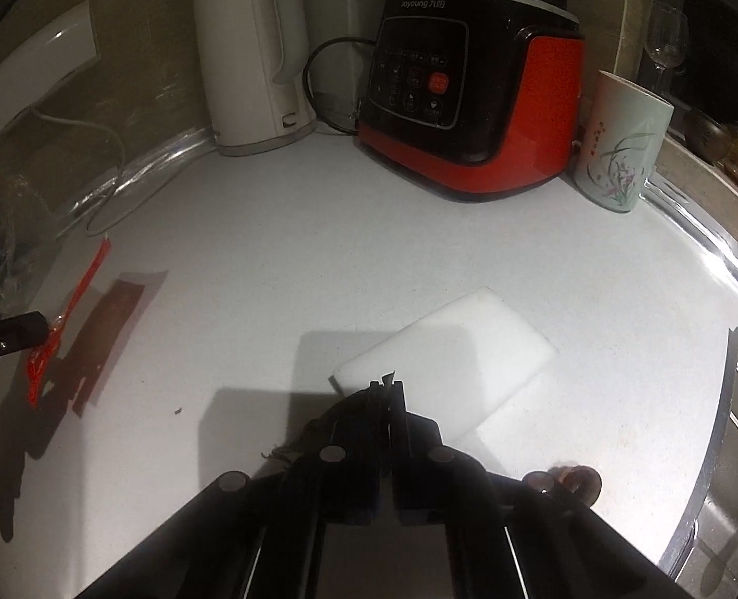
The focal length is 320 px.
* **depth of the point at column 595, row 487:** 0.102m
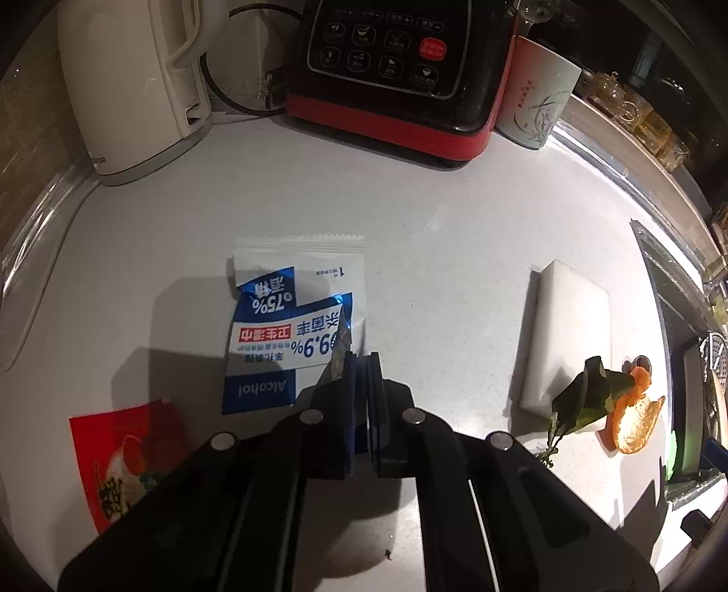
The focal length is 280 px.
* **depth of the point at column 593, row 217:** 0.225m
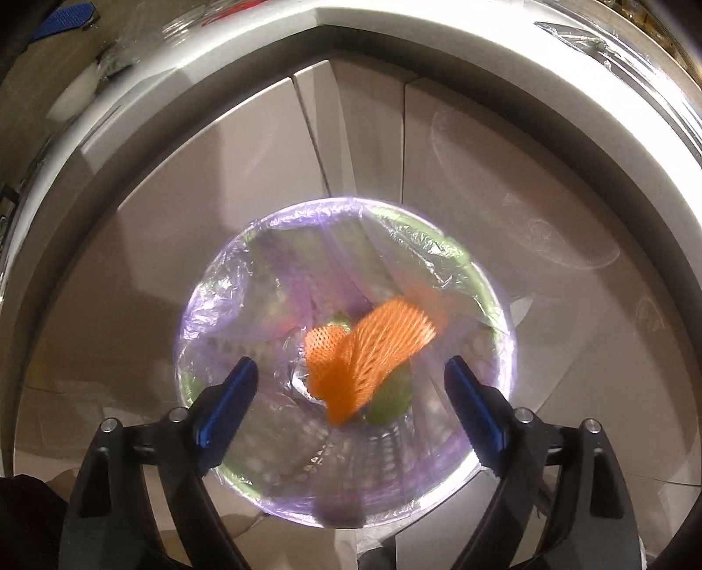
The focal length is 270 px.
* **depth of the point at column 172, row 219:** 0.186m
